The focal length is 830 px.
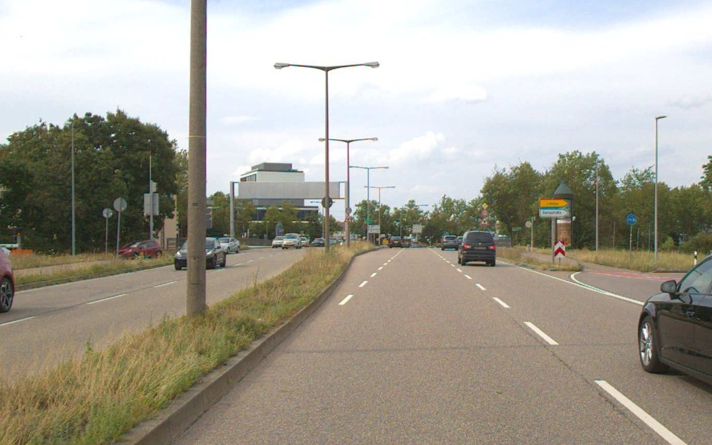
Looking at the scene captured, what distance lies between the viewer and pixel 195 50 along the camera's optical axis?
10324 mm

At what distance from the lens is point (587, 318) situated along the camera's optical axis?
15.3 meters

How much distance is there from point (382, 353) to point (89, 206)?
64.2 m

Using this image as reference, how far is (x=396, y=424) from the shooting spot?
6.68 meters

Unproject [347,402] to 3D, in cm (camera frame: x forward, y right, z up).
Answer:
(762, -8, -156)

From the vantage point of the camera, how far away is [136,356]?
7099 millimetres

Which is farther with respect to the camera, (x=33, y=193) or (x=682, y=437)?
(x=33, y=193)

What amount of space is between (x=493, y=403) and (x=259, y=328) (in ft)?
13.2

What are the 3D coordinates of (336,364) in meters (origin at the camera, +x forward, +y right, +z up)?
(9.65, -0.22, -1.56)

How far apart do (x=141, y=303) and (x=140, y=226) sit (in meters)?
60.1

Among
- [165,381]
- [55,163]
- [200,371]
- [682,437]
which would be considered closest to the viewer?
[682,437]

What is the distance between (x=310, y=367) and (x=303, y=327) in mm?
3962

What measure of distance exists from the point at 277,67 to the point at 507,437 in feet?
134

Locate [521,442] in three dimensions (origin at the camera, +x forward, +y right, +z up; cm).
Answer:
(606, 122, -154)

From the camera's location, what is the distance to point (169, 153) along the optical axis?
79798 mm

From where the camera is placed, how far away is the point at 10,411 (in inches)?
235

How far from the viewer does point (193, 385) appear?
7.04m

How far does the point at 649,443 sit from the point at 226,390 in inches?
149

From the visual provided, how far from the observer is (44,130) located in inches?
3073

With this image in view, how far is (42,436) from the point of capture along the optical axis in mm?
4868

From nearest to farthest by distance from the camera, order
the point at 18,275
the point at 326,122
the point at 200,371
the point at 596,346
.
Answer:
the point at 200,371 → the point at 596,346 → the point at 18,275 → the point at 326,122

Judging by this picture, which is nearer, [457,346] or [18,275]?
[457,346]

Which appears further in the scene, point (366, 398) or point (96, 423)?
point (366, 398)
